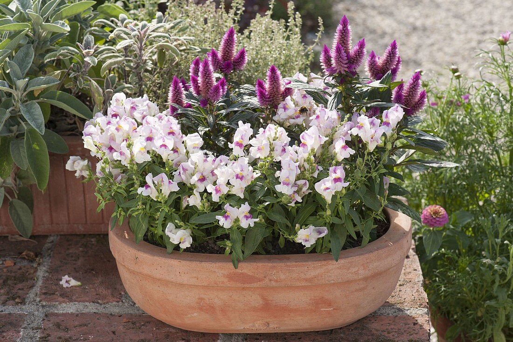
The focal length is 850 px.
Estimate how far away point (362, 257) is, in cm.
123.8
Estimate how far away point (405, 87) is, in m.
1.306
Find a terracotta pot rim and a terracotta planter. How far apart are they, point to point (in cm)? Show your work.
Terracotta pot rim: at (262, 264), depth ≈ 122.3 cm
Terracotta planter: at (262, 285), depth ≈ 123.0 cm
Gap in the image plane ≈ 3.1 cm
Depth gap = 123.0 - 122.3 = 0.7 cm
Distance = √(gap in the image plane² + depth gap²) = √(3.1² + 0.7²) = 3.2 cm
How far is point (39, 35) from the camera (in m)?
1.502
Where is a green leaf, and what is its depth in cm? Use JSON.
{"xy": [37, 157], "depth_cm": 141.2}
